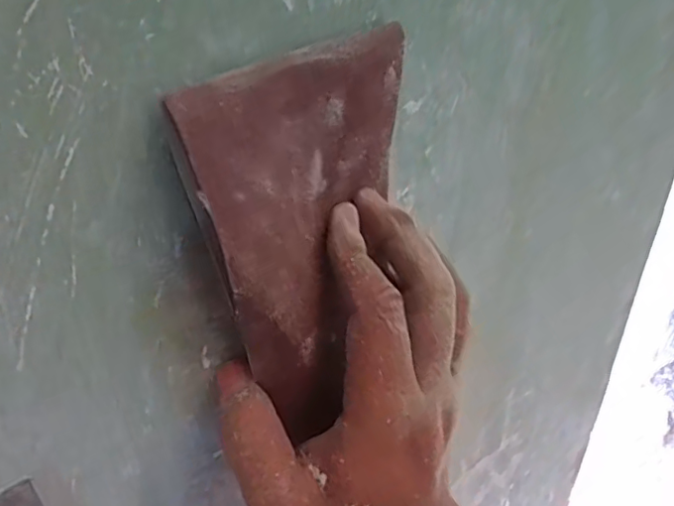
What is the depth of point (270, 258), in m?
0.222
